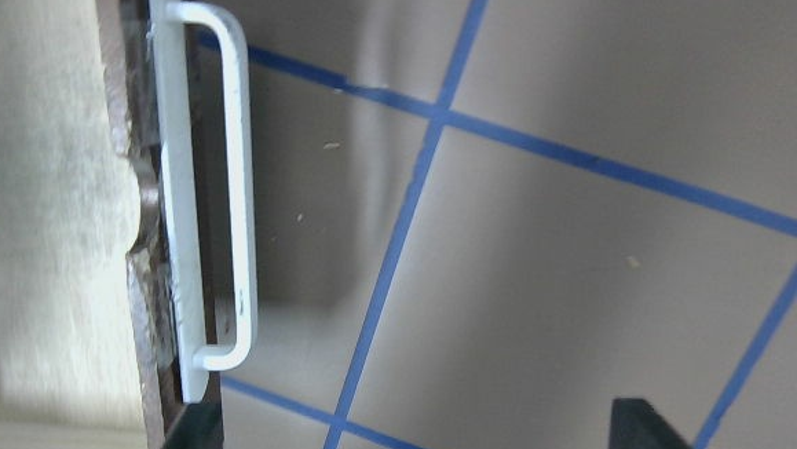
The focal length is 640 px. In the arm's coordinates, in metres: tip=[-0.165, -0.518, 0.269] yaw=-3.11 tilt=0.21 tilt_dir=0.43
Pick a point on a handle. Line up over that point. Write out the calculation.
Handle: at (168, 11)
Spot straight below the gripper: (475, 200)
Error right in the picture ≈ -0.116 m
Error up in the picture ≈ 0.106 m
Picture right, in the arm's axes = (cos(yaw), sin(yaw)) = (cos(-3.11), sin(-3.11)) = (-1.000, -0.032)
Picture up, in the arm's axes = (-sin(yaw), cos(yaw)) = (0.032, -1.000)
Move = error right · picture right + error up · picture up = -0.116 · (-1.000, -0.032) + 0.106 · (0.032, -1.000) = (0.119, -0.102) m
New position = tip + move = (-0.165, -0.518) + (0.119, -0.102) = (-0.046, -0.620) m
Distance to move = √(0.119² + (-0.102)²) = 0.157 m
Lined up to begin with (within 0.02 m)? 0.157 ≥ 0.02, so no
